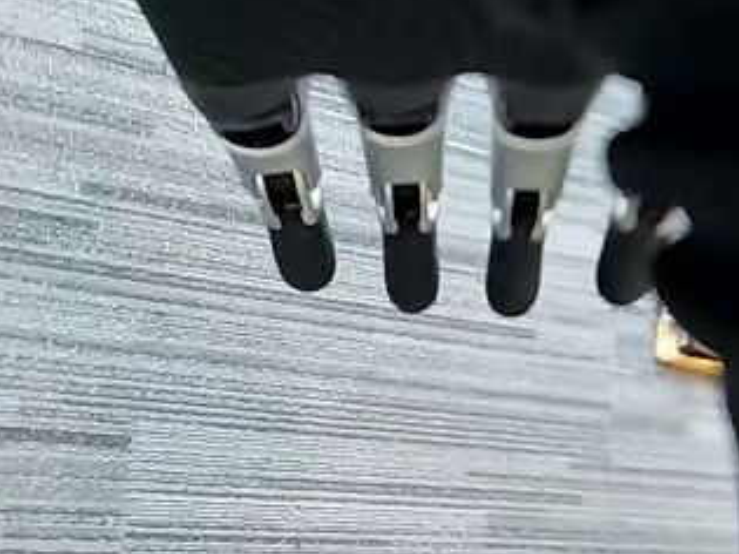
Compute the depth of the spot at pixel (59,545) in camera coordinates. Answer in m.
0.573 m
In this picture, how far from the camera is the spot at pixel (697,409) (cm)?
75.2 cm
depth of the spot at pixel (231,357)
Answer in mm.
652 mm
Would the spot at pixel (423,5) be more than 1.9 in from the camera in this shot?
yes
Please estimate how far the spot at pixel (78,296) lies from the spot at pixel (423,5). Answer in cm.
61.2 cm
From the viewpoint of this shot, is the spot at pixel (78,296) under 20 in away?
no
